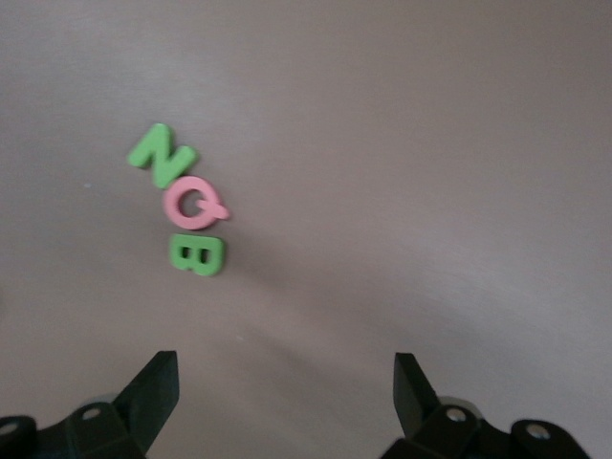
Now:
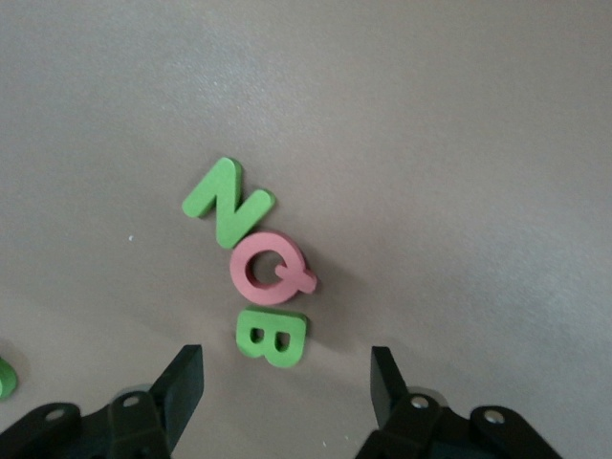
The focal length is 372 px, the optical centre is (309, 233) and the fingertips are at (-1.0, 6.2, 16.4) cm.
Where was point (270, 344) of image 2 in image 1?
[196, 258]
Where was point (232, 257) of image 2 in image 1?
[165, 195]
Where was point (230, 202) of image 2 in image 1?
[163, 155]
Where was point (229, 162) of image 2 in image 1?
[162, 126]
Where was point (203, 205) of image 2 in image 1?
[142, 158]
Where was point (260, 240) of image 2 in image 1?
[186, 182]
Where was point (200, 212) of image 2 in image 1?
[140, 163]
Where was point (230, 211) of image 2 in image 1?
[163, 162]
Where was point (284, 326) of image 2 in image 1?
[206, 245]
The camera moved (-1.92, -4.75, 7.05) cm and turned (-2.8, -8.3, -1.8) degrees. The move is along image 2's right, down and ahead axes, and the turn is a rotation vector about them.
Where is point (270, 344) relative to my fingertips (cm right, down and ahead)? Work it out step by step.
In image 1: (196, 258)
Lens distortion: small
With the camera's turn undone = (196, 258) rotated by (2.8, 8.3, 1.8) degrees = (252, 237)
Parallax in y = 237 - 344 = -107 px
Pixels from centre = 237 - 233 = 4 px
Depth = (focal length × move down - pixels from centre × move ahead) / parallax = (372 × (-4.75) - 4 × 7.05) / (-107) = (-1767 - 28.2) / (-107) = -1795.2 / (-107) = 16.8 cm
Right of the camera = (x - centre x) × depth / focal length = (270 - 309) × 16.8 / 372 = -1.8 cm
Down from the camera = (y - centre y) × depth / focal length = (344 - 233) × 16.8 / 372 = 5.0 cm
From the fingertips = (right, down, depth) - fingertips = (-1.8, 5.0, 16.8) - (-1.0, 6.2, 16.4) = (-0.8, -1.2, 0.4) cm
Would the fingertips close on that exact spot? maybe
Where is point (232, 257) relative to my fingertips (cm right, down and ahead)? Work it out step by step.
In image 1: (165, 195)
Lens distortion: small
With the camera's turn undone = (165, 195) rotated by (2.8, 8.3, 1.8) degrees = (225, 175)
Parallax in y = 175 - 257 = -82 px
Pixels from centre = 175 - 233 = -58 px
Depth = (focal length × move down - pixels from centre × move ahead) / parallax = (372 × (-4.75) - (-58) × 7.05) / (-82) = (-1767 - (-408.9)) / (-82) = -1358.1 / (-82) = 16.6 cm
Right of the camera = (x - centre x) × depth / focal length = (232 - 309) × 16.6 / 372 = -3.4 cm
Down from the camera = (y - centre y) × depth / focal length = (257 - 233) × 16.6 / 372 = 1.1 cm
From the fingertips = (right, down, depth) - fingertips = (-3.4, 1.1, 16.6) - (-1.0, 6.2, 16.4) = (-2.4, -5.1, 0.2) cm
Would the fingertips close on that exact spot? no
